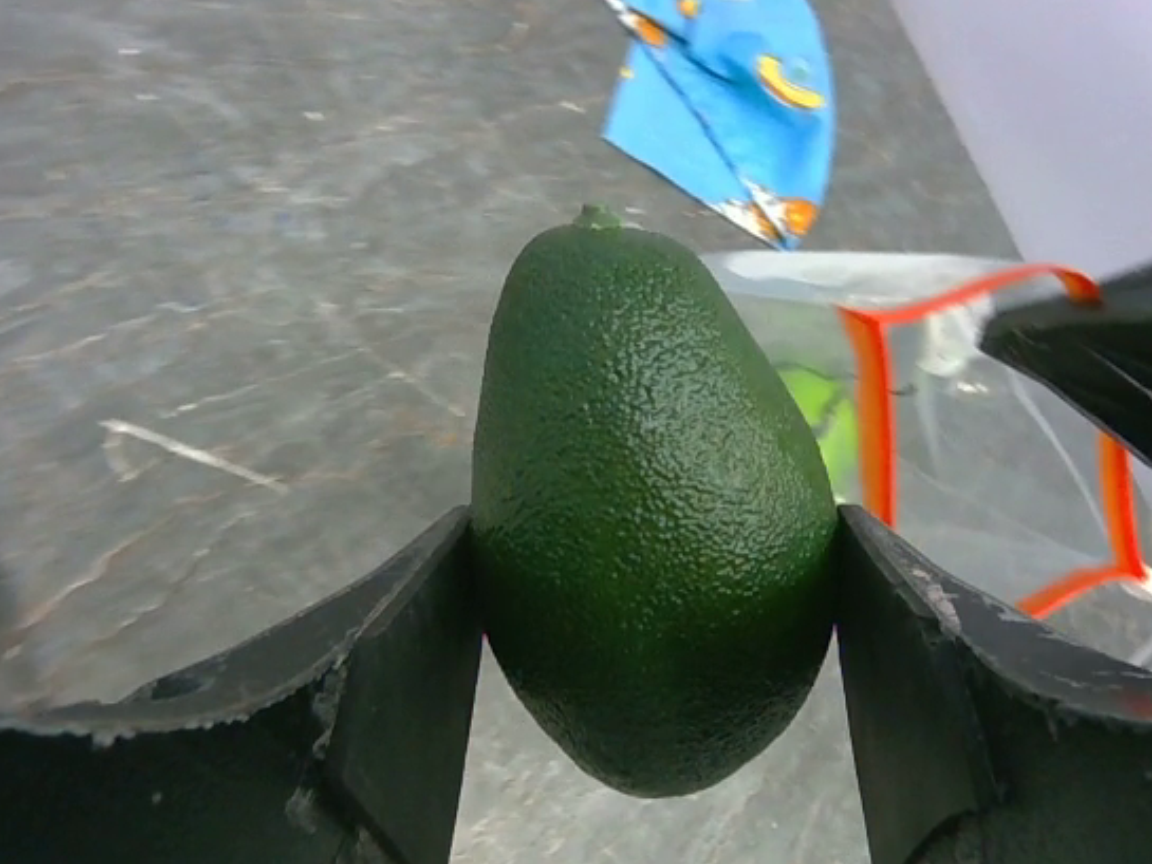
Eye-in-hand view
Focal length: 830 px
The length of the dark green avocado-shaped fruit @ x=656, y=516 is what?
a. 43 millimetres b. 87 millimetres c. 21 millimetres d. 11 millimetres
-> b
